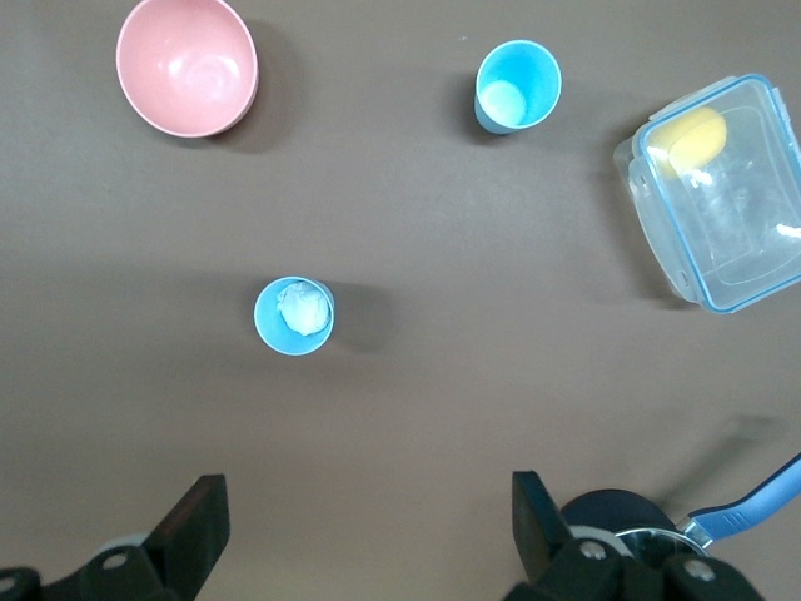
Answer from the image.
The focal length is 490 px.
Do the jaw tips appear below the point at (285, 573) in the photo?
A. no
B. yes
A

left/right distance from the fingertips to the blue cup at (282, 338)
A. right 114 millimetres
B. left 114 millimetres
B

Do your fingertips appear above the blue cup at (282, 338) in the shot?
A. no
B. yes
A

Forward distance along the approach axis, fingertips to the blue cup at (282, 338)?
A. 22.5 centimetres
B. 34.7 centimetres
B

